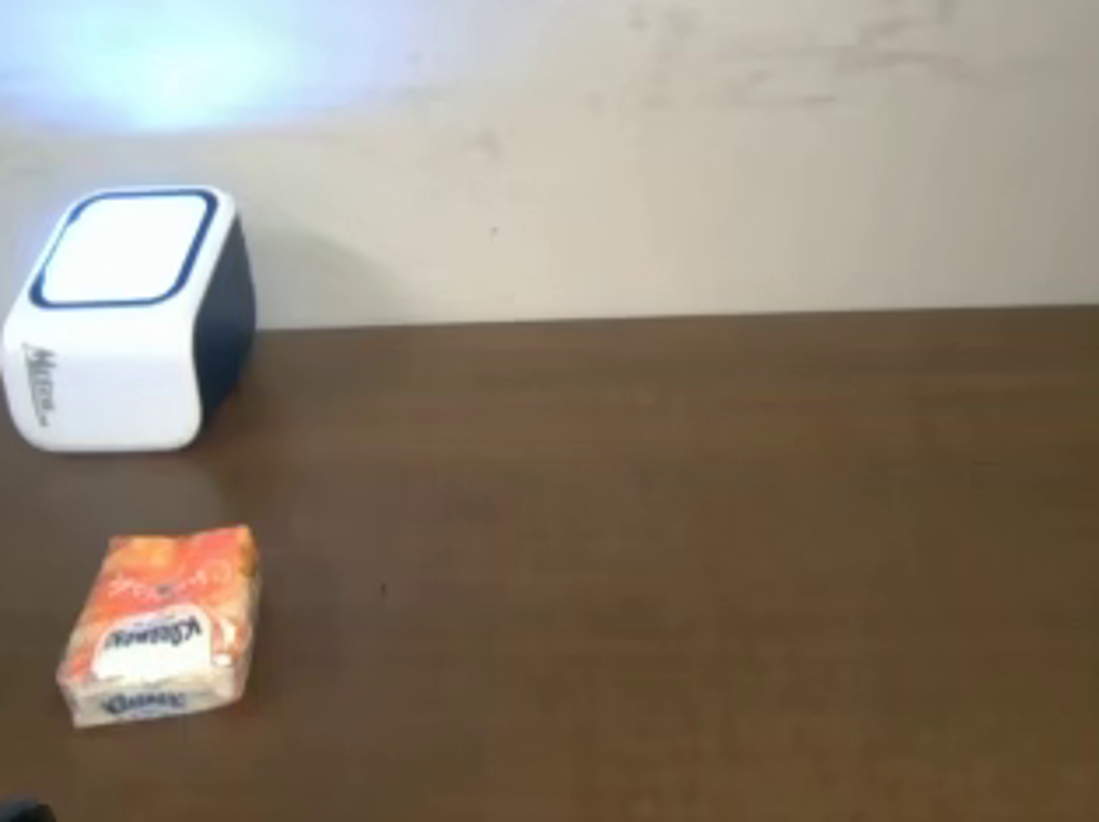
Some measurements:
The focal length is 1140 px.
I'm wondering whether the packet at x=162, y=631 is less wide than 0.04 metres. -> no
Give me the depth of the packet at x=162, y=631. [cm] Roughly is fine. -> 36 centimetres
